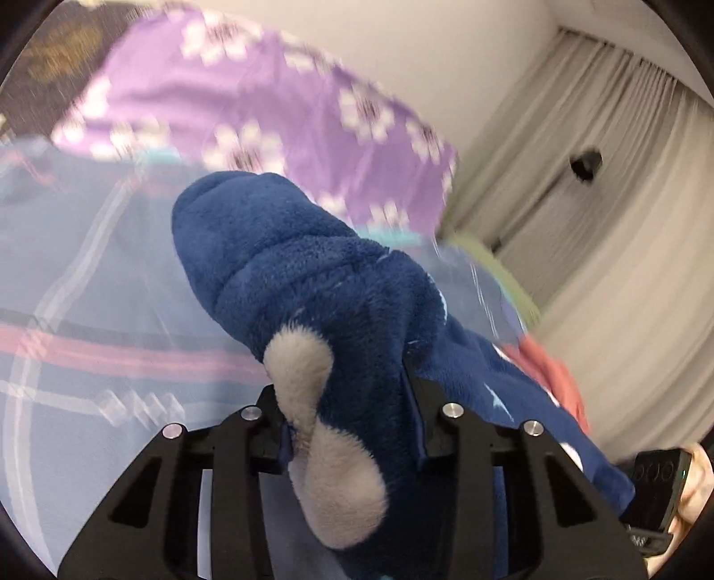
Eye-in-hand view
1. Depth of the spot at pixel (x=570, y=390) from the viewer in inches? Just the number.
17.2
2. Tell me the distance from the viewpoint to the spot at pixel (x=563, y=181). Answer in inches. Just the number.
37.4
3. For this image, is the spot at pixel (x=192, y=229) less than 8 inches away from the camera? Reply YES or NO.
YES
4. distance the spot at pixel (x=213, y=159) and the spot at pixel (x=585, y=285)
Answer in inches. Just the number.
55.4
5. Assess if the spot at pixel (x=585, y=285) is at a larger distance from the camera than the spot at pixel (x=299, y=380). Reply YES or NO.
YES
